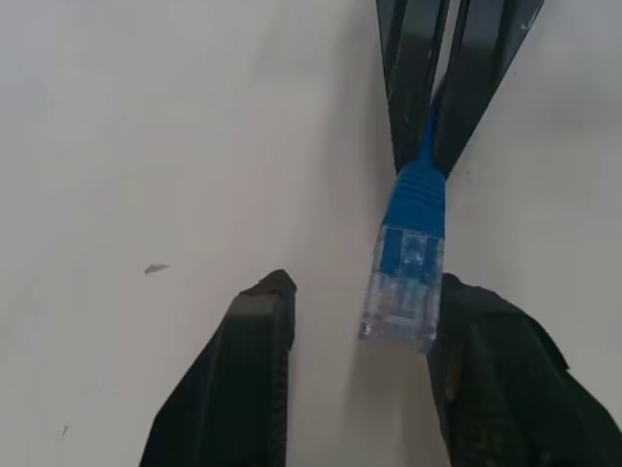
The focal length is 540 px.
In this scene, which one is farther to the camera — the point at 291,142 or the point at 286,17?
the point at 286,17

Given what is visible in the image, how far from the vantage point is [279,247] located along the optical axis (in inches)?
5.68

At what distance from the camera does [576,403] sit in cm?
6.4

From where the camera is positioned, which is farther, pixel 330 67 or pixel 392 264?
pixel 330 67

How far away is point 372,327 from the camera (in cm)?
8.0

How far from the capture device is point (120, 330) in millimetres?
139

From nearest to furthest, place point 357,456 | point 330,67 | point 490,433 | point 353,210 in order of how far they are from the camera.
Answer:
1. point 490,433
2. point 357,456
3. point 353,210
4. point 330,67

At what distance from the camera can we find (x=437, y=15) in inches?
4.24

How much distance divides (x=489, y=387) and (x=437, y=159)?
0.06m

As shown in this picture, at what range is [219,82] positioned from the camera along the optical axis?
7.31 inches

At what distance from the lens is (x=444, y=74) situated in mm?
121

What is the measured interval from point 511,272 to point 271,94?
96 mm

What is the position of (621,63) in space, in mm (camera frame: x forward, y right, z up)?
(159, 93, 51)

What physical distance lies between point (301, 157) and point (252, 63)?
0.05 metres

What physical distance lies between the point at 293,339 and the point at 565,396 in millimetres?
61

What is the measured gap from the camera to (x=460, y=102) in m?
0.11

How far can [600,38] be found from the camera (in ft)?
0.54

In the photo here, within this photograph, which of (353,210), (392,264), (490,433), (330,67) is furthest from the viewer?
(330,67)

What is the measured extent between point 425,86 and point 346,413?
71 mm

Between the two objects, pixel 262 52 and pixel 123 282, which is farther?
pixel 262 52

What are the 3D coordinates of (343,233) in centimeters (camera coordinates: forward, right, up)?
(14.2, 0.9, 0.0)

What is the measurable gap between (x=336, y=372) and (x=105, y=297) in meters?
0.07

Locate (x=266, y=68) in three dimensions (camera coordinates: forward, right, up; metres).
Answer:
(0.186, -0.015, 0.057)
